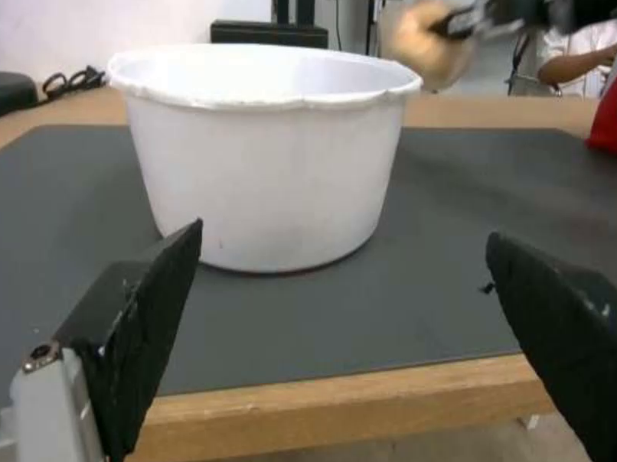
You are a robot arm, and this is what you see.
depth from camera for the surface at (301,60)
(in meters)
0.387 meters

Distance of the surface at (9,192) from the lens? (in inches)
13.1 inches

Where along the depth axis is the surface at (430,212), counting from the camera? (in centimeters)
34.5 centimeters

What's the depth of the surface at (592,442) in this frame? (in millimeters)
81 millimeters

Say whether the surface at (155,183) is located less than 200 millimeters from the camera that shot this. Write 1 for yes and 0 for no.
0

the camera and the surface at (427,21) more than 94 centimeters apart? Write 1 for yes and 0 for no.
0

